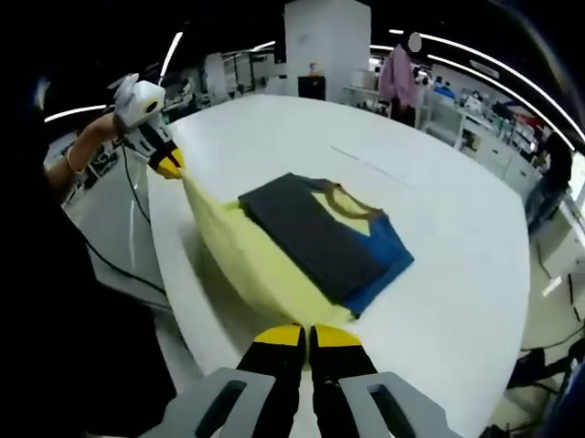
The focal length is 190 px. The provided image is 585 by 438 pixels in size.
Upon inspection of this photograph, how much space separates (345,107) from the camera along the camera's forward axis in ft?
3.305

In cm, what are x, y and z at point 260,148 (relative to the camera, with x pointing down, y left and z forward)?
(-28.7, 14.4, 58.1)

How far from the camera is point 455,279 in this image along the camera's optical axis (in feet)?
0.853

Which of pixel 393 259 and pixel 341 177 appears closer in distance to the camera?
pixel 393 259

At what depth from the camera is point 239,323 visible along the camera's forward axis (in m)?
0.235

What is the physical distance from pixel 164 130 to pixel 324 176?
36.5cm

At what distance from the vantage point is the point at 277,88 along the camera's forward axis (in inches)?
62.26

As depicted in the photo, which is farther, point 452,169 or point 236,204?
point 452,169

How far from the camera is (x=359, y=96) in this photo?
7.702ft

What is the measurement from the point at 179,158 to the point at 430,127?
2392mm

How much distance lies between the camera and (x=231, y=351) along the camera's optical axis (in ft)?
0.684

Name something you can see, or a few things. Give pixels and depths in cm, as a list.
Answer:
- large white table (457, 246): 30.5 cm

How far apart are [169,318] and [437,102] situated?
2.583m

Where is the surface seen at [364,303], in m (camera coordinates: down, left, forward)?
(0.093, -0.082, 0.245)

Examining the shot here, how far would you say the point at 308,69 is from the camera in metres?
2.073

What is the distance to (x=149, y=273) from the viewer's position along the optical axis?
27.2cm

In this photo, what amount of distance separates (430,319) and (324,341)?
0.233 metres

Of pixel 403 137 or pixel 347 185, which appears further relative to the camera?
pixel 403 137
